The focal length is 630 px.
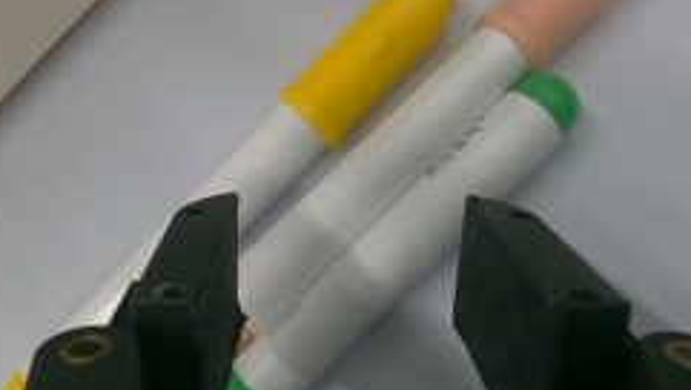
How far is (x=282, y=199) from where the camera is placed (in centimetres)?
14.0

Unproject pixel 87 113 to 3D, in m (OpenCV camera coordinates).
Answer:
(-0.068, -0.022, 0.159)

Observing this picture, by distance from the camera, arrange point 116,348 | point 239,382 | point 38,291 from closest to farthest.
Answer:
point 116,348 → point 239,382 → point 38,291

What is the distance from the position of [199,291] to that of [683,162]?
111 mm

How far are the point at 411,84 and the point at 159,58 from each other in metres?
0.066

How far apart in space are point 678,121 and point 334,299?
0.084 meters

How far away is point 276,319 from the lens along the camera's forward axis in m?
0.126

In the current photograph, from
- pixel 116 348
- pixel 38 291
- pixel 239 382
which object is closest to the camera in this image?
pixel 116 348

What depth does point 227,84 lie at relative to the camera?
0.511ft

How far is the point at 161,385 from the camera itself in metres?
0.071

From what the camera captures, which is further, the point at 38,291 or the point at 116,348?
the point at 38,291

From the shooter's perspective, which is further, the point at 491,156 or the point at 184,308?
the point at 491,156

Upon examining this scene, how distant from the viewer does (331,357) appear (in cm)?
12.5

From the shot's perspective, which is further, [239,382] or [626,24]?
[626,24]

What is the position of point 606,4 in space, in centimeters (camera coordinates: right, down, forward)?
(5.7, -4.2, 14.4)

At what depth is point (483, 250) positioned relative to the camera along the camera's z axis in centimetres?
9.2

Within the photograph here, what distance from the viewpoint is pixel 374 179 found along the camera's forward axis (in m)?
0.132

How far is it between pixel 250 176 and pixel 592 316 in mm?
82

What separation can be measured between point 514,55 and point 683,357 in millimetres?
81

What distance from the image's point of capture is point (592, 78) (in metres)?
0.145

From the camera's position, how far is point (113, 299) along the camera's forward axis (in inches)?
4.48

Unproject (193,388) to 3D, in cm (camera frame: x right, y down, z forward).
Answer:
(-1.8, 2.3, 7.2)

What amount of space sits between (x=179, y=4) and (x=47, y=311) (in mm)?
86
